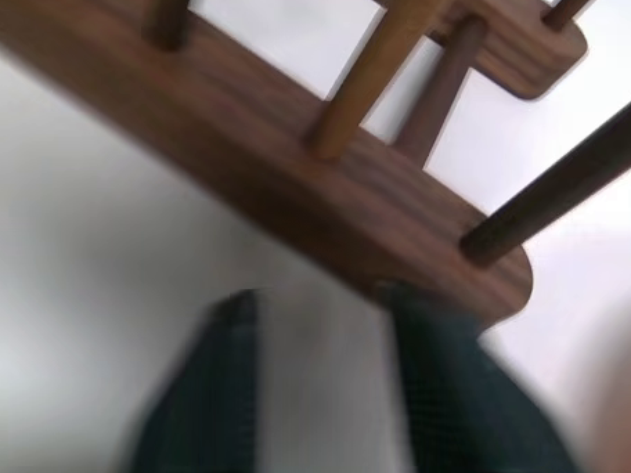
Pixel (69, 186) lies at roughly 5 inches from the camera.
Pixel (610, 170) appears at a camera distance of 3 inches.
Pixel (317, 260) is at a depth of 5 inches.
Pixel (519, 111) appears at a camera distance of 8 inches.
In this photo, of pixel (523, 83) and pixel (330, 115), the one closer to the camera is pixel (330, 115).
